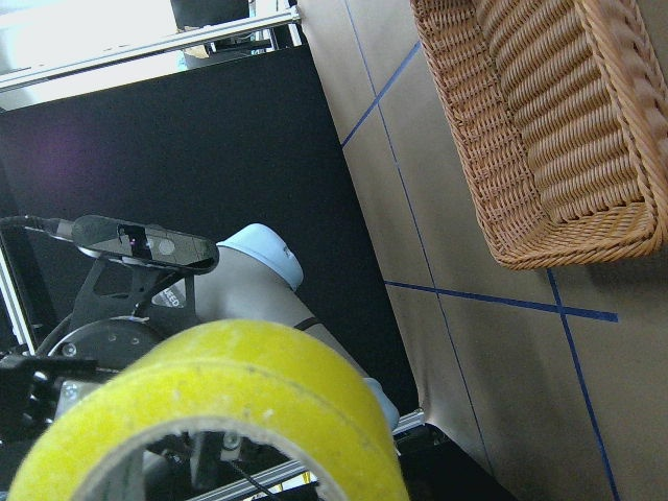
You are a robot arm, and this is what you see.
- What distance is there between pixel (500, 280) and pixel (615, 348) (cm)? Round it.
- 21 centimetres
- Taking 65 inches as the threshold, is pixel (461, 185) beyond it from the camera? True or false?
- false
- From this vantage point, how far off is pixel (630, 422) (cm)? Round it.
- 51 centimetres
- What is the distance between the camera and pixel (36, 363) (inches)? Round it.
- 10 inches
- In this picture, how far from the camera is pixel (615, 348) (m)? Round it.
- 0.50 metres
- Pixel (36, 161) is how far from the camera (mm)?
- 1236 millimetres
